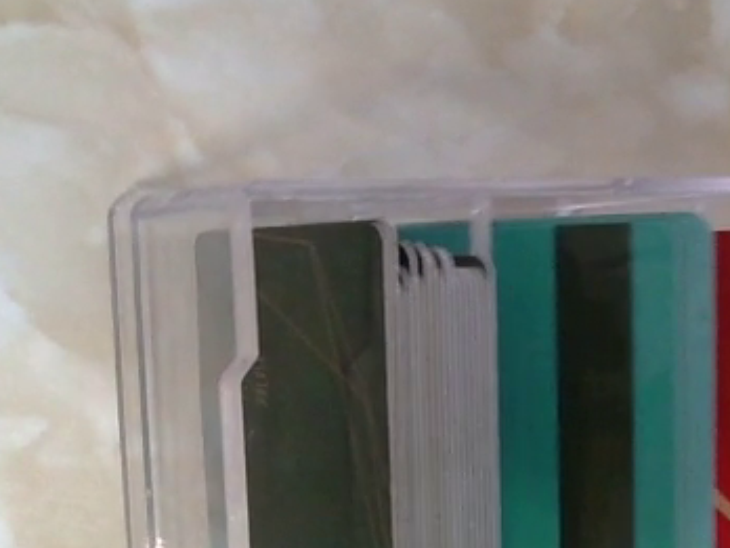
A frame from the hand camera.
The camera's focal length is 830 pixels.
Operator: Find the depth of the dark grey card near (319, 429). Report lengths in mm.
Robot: I'd say 114 mm.
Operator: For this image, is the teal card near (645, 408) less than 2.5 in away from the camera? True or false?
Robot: False.
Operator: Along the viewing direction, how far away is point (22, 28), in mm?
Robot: It's roughly 151 mm from the lens.
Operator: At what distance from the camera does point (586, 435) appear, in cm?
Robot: Depth: 12.0 cm.
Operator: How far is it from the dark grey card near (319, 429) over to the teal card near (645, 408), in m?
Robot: About 0.047 m, straight-line.
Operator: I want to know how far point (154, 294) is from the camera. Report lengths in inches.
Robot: It's roughly 6.2 in from the lens.
